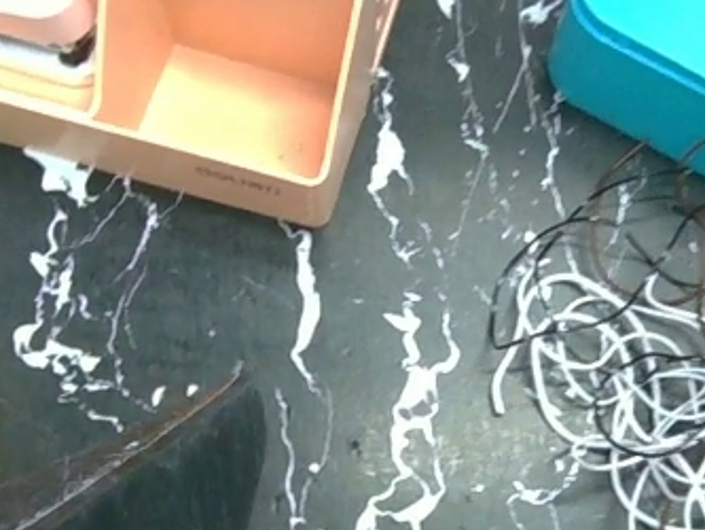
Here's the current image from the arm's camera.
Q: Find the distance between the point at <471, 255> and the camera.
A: approximately 0.369 metres
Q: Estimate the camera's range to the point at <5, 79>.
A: approximately 0.363 metres
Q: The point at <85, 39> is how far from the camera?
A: approximately 0.350 metres
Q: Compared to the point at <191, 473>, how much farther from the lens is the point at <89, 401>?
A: approximately 0.228 metres
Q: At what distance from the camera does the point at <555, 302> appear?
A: approximately 0.362 metres
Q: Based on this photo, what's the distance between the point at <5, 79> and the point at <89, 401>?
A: approximately 0.120 metres
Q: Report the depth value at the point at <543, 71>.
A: approximately 0.397 metres
